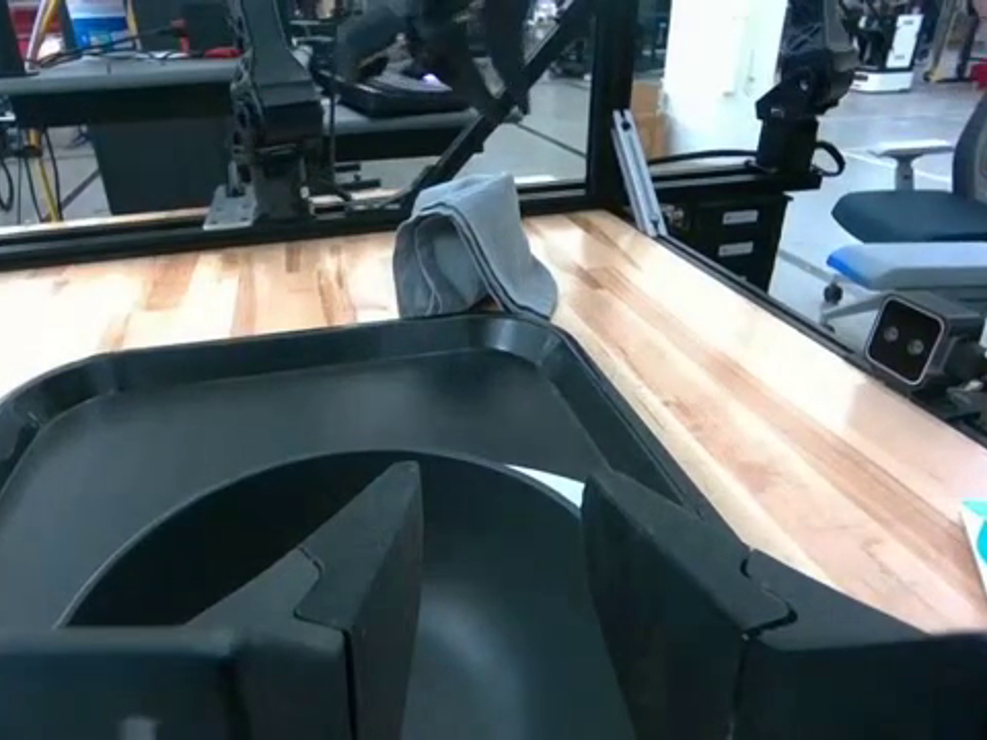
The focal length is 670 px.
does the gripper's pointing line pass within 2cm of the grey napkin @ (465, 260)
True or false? False.
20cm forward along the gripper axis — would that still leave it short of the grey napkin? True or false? True.
